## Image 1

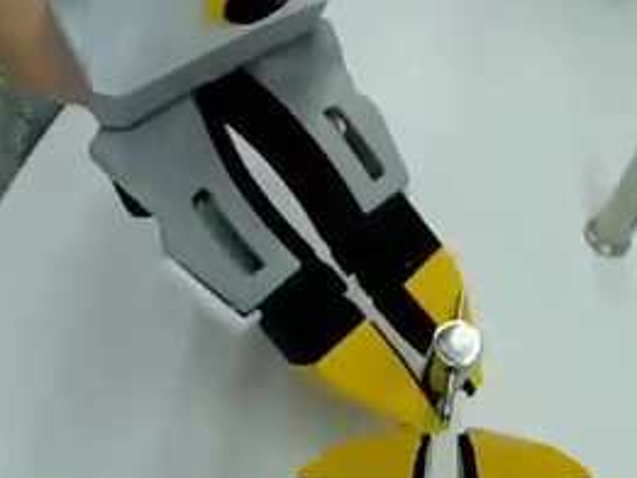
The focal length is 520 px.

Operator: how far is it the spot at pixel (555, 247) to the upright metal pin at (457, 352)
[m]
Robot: 0.126m.
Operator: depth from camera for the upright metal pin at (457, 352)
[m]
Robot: 0.127m.
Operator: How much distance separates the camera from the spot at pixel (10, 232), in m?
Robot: 0.230m.
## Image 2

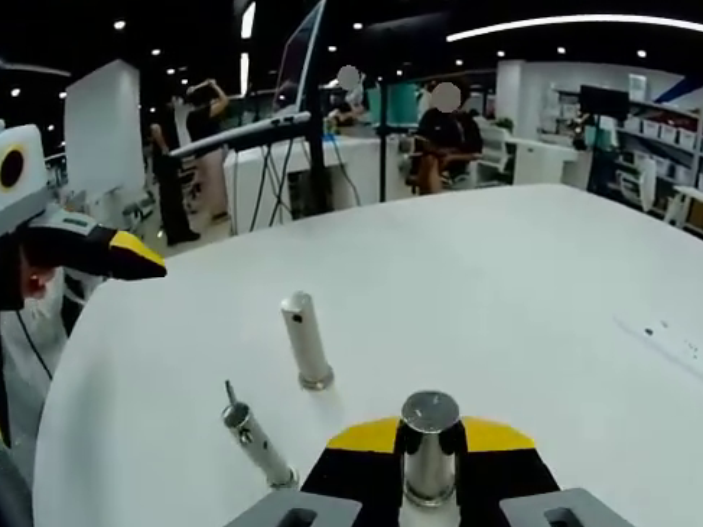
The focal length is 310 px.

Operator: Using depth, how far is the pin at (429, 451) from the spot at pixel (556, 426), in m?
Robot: 0.108m.
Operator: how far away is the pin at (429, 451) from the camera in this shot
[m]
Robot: 0.091m.
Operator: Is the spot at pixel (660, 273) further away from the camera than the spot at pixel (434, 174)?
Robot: No.
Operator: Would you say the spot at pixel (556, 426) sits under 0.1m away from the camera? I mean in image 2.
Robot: No.
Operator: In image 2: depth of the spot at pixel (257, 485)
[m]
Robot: 0.129m.
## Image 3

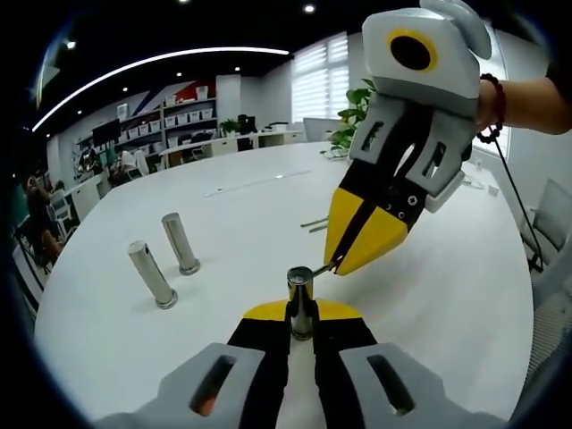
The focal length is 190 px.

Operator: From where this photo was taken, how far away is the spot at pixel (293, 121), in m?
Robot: 4.204m.
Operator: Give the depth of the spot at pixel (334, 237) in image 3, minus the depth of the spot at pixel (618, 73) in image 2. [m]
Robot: -2.746m.
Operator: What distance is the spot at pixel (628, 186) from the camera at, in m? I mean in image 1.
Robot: 0.194m.
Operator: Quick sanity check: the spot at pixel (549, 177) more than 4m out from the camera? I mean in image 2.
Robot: No.
